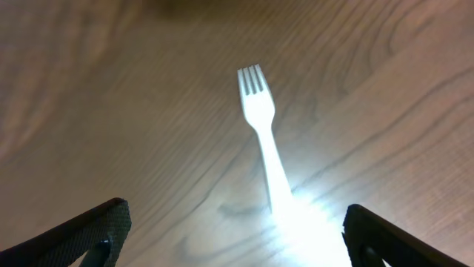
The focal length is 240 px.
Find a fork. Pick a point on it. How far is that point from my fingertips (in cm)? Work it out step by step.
Where the fingertips would meet: pixel (234, 220), depth ~ 9.5 cm
Fork: pixel (255, 95), depth ~ 21.3 cm
Ahead = object depth - fingertip depth = 21.3 - 9.5 = 11.8 cm
Right of the fingertips ~ 1.9 cm
Down from the fingertips ~ -6.8 cm
Distance = sqrt(ahead**2 + right**2 + down**2) = sqrt(11.8**2 + 1.9**2 + (-6.8)**2) = 13.8 cm
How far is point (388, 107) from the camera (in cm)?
22.2
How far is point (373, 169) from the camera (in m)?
0.24
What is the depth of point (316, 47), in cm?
21.0
